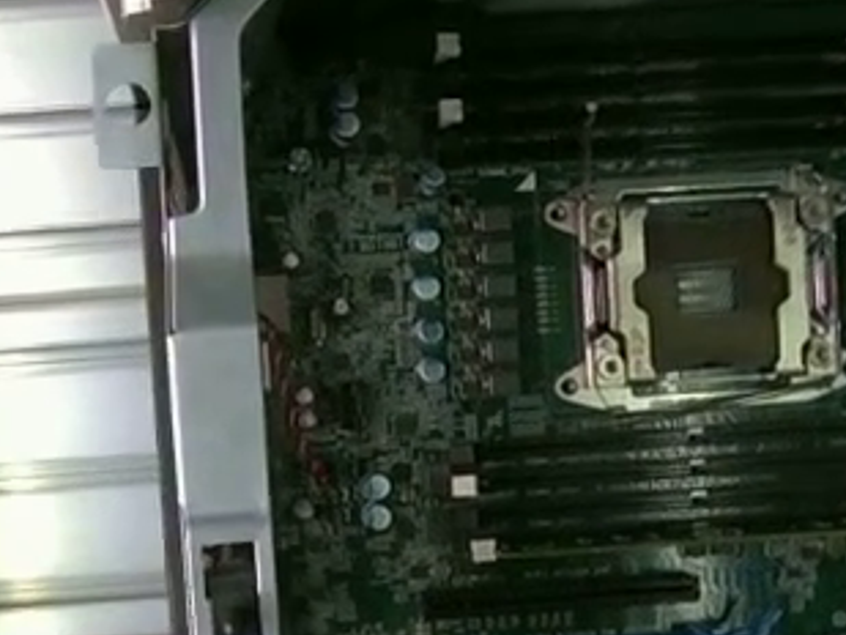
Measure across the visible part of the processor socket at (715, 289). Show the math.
True span ≈ 8.4 cm
Edges: (581, 298), (835, 282)
Apparent span = √((835 − 581)² + (298 − 282)²) = 255 px
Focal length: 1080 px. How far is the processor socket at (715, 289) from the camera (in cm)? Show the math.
Depth = focal length × true span / apparent span = 1080 × 8.4 / 255 = 35.6 cm
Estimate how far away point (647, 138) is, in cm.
34.6
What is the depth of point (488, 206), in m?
0.345
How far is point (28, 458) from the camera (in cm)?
36.5
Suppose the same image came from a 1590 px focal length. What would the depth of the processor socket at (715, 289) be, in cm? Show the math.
Depth = focal length × true span / apparent span = 1590 × 8.4 / 255 = 52.4 cm
